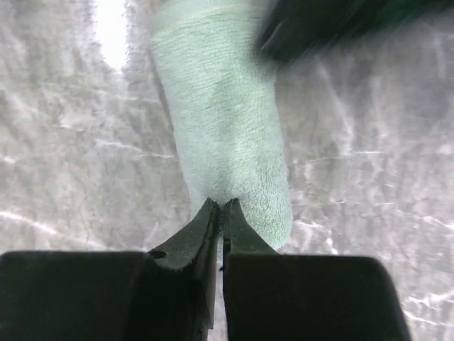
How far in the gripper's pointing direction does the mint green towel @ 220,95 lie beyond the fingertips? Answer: 18 millimeters.
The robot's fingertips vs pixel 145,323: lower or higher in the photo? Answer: Higher.
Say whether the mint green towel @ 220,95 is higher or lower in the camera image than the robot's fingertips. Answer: Higher.
